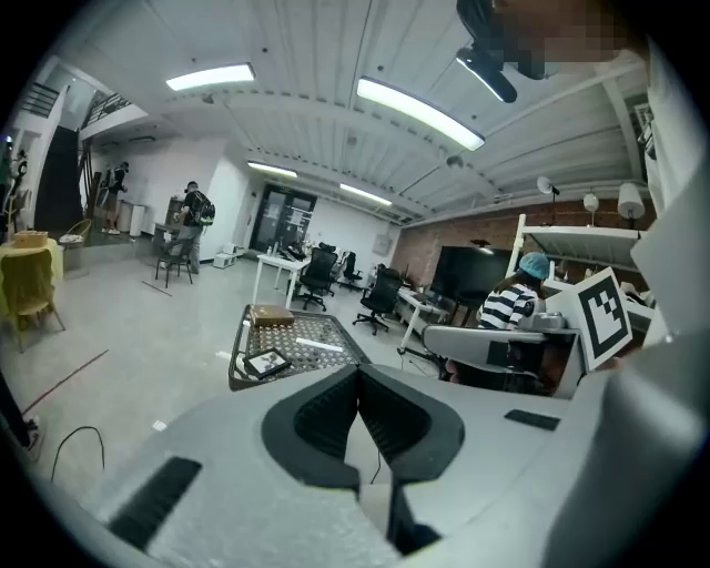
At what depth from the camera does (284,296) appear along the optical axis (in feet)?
9.747

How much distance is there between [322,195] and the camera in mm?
4768

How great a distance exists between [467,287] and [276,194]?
5800mm

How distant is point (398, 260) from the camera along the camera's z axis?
16.749ft

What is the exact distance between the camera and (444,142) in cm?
161.4

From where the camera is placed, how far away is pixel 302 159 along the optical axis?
10.454 feet

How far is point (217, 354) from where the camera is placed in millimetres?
1148

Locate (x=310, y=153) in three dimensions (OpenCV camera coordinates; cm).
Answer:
(-95.0, -269.4, 288.3)

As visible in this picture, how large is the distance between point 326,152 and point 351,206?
238.9cm

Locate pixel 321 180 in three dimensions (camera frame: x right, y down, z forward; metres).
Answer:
(-0.944, -2.806, 4.055)

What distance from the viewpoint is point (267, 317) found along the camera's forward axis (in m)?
0.792

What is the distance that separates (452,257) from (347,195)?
138.91 inches

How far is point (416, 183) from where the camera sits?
9.607 feet

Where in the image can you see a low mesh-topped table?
(332, 332)

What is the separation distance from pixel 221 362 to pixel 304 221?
4.821 metres

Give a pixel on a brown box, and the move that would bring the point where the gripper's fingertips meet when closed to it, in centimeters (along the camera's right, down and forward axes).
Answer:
[271,315], offset (-45.7, 11.3, 71.5)

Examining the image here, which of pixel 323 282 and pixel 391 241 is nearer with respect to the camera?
pixel 323 282

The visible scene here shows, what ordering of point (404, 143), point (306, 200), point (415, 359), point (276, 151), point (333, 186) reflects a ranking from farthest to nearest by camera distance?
1. point (306, 200)
2. point (333, 186)
3. point (276, 151)
4. point (415, 359)
5. point (404, 143)

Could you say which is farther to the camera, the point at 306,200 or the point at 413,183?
the point at 306,200
